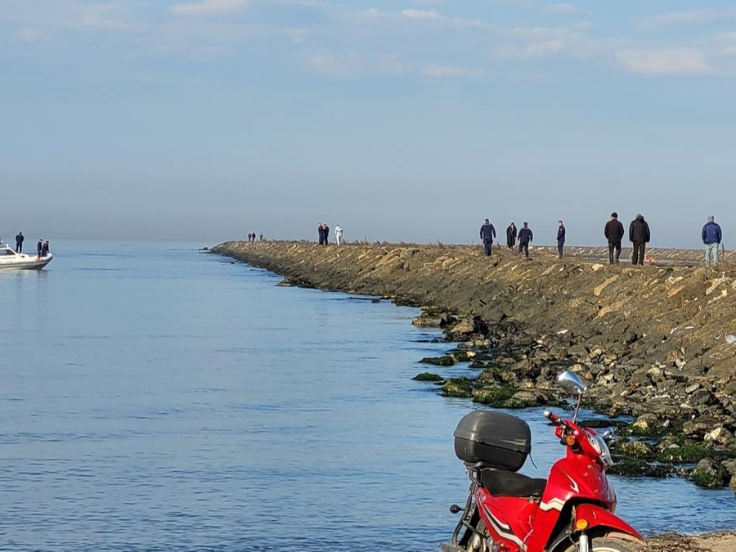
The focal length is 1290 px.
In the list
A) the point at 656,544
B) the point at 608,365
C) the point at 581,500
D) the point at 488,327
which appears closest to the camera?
the point at 581,500

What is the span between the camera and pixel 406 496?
15724 millimetres

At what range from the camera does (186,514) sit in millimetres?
14827

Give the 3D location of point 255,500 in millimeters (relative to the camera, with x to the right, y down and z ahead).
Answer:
(-1361, 2722, 15643)

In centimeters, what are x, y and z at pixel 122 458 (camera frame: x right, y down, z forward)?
(-355, 264, 1870)

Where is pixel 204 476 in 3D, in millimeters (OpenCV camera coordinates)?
(-2193, 2680, 17297)

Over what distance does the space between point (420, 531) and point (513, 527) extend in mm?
5353

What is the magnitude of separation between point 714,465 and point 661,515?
211 centimetres

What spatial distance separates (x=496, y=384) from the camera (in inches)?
1021

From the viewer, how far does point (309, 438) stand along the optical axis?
20569mm

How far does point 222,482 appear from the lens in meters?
16.9

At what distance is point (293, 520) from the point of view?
571 inches

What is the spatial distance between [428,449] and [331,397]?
267 inches

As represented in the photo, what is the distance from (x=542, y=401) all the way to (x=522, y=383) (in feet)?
10.1

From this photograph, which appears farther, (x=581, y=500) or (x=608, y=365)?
(x=608, y=365)

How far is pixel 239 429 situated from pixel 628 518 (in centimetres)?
907

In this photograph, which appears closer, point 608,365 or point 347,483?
point 347,483

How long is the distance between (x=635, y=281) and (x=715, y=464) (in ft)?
73.0

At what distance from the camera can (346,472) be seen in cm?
1753

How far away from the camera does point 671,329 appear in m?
30.6

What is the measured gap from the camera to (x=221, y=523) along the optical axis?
1434cm

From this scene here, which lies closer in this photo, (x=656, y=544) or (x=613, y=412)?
(x=656, y=544)

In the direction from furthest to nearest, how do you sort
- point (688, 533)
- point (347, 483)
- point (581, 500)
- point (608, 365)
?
point (608, 365) → point (347, 483) → point (688, 533) → point (581, 500)
